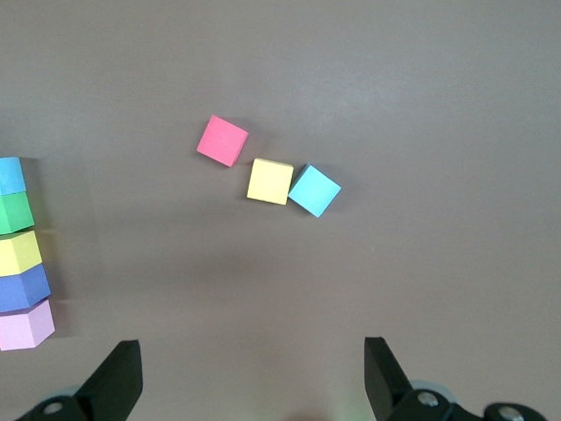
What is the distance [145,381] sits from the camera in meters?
0.715

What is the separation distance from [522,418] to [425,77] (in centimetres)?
60.7

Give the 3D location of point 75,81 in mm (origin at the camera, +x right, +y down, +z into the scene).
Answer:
(-338, -213, 617)

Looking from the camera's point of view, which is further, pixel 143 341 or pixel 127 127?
pixel 143 341

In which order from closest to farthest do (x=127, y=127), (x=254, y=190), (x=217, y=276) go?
(x=254, y=190) < (x=127, y=127) < (x=217, y=276)

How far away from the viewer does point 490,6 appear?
0.589 metres

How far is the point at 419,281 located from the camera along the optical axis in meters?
0.673

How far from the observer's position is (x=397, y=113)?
62.1 cm

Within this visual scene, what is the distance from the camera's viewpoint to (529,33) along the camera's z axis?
0.596 meters

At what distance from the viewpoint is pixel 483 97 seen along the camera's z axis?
2.015 feet

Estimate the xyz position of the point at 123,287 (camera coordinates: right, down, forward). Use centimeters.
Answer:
(-28.3, 13.9, 68.1)

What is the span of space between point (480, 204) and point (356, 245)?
221 millimetres

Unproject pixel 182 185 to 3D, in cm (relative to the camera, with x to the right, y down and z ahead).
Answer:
(-16.7, -4.3, 64.7)

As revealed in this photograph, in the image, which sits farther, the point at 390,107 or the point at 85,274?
the point at 85,274

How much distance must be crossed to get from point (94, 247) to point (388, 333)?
55.1 centimetres

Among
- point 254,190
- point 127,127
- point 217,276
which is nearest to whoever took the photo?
point 254,190

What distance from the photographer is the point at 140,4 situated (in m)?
0.594

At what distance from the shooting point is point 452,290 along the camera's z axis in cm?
67.5

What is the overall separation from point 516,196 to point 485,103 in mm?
168

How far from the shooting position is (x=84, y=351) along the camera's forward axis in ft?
2.315

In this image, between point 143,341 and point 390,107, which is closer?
point 390,107

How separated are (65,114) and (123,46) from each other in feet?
0.495

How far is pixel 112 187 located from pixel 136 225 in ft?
0.254
